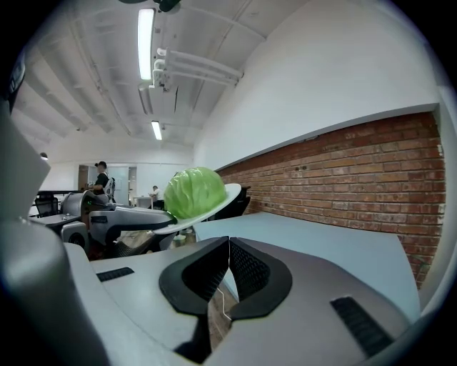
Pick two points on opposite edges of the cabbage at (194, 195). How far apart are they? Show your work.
Actual span ≈ 6.2 cm
Opposite edges: (186, 169), (201, 214)
Span in the image = √((201 − 186)² + (214 − 169)²) = 47 px
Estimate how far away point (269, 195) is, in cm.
112.0
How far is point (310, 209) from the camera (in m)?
0.724
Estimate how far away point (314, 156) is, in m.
0.695
